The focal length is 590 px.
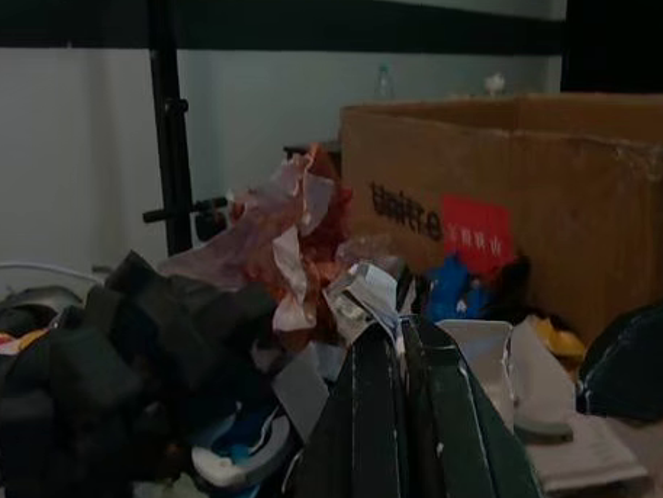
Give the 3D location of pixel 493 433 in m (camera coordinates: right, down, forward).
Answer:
(0.021, 0.024, 0.076)

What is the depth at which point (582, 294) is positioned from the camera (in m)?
0.38

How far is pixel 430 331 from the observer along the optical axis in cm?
9.9

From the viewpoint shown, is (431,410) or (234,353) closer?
(431,410)

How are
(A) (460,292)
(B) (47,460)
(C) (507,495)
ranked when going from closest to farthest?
1. (C) (507,495)
2. (B) (47,460)
3. (A) (460,292)

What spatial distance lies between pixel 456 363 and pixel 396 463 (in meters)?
0.02

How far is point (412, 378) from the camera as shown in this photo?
8.9 cm

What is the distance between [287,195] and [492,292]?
17.3 cm

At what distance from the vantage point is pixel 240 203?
0.38 m

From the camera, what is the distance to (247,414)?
0.33 metres

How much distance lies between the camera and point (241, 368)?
0.32 metres

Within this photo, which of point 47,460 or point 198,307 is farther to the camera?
point 198,307

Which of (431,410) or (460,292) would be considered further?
(460,292)

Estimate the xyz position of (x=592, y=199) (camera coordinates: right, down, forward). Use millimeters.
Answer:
(158, -30, 357)

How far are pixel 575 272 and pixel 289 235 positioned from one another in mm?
186

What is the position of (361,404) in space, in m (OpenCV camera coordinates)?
(0.004, 0.021, 0.082)

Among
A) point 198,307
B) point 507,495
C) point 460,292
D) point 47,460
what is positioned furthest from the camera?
point 460,292

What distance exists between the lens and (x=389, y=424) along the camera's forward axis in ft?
0.25

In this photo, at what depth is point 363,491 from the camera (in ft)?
0.22

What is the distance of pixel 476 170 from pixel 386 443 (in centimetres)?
40.6

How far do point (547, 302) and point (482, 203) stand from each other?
0.09 metres

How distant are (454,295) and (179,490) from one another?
0.26m

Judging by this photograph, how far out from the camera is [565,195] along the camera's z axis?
14.78 inches
